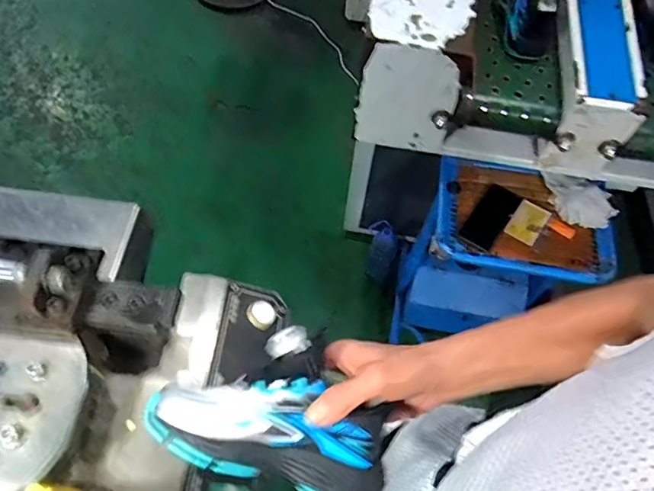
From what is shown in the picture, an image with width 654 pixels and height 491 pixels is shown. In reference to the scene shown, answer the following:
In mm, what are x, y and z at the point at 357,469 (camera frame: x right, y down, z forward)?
(24, 174, 378)

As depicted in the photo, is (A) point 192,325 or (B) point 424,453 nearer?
(B) point 424,453

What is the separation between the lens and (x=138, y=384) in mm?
598

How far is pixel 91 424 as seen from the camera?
0.564m

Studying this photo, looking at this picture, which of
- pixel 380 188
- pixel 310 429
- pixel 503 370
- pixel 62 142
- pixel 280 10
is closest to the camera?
pixel 310 429

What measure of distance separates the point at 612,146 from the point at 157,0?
7.104ft

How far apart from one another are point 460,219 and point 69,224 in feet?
2.423

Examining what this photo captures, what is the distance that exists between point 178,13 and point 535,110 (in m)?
2.001

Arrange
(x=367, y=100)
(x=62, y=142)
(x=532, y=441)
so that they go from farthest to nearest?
(x=62, y=142) > (x=367, y=100) > (x=532, y=441)

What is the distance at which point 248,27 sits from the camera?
7.413ft

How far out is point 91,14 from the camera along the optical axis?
2.214m

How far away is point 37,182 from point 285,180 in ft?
2.943

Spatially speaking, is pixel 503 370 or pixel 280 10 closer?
pixel 503 370

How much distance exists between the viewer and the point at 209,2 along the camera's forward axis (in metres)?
2.238

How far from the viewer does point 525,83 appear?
754 millimetres

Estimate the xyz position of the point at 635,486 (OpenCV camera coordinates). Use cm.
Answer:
(14.2, 11.1, 22.4)

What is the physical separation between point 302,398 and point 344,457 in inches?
2.18

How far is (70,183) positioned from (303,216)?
0.808 meters

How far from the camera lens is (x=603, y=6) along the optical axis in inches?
30.25

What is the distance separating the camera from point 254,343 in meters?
0.665

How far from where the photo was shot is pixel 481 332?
429 mm

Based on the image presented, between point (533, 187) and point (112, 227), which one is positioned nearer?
point (112, 227)

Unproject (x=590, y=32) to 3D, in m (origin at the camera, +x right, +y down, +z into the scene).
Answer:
(0.412, -0.334, 0.760)
